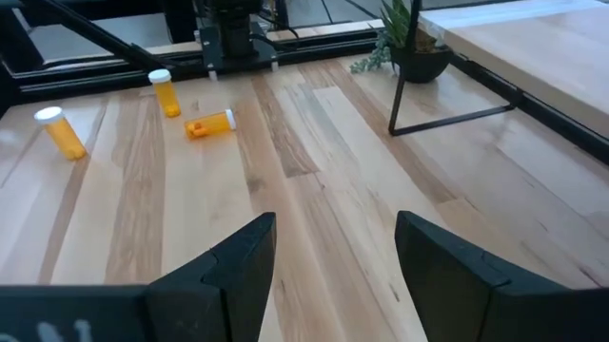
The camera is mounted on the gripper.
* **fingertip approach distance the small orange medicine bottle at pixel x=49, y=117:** 24.2 cm.
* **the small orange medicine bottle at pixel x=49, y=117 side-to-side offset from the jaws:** 29.8 cm to the left.
